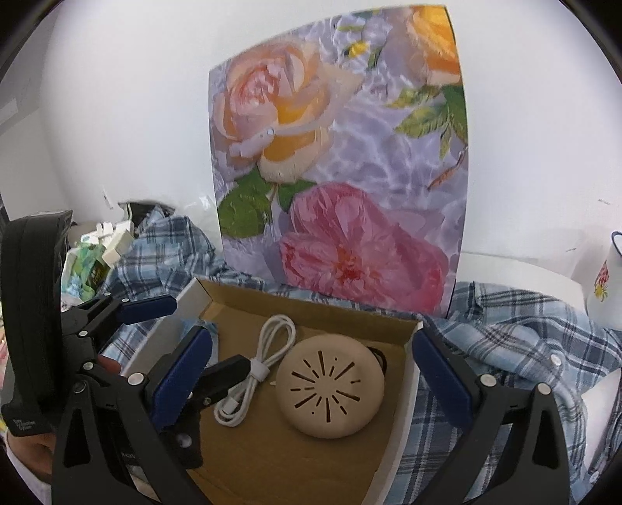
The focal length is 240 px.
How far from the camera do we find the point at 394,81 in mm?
145

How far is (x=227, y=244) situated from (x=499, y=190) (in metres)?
0.363

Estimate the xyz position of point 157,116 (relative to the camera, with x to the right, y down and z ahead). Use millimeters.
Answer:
(-311, -291, 346)

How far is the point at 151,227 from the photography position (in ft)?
1.110

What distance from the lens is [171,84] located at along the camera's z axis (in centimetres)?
28.7

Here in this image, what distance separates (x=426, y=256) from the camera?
0.615ft

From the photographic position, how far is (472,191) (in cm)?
22.5

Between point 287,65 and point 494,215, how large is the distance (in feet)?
0.954

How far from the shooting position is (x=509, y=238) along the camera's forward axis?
0.757 ft

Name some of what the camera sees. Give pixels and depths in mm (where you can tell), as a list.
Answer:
- open cardboard box (334,317): 197 mm
- round beige slotted disc (331,392): 149 mm
- coiled white cable (253,373)
- blue plaid shirt (505,323): 153 mm

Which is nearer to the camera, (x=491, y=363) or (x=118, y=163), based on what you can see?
(x=491, y=363)

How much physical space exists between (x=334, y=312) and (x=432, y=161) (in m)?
0.147

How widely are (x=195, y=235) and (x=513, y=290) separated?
1.414 feet

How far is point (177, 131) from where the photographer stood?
13.83 inches

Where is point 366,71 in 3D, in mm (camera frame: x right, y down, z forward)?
(47, -159, 152)

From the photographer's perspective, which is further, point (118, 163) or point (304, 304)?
point (118, 163)

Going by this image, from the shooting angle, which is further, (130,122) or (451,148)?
(130,122)

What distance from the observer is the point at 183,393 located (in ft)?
0.236
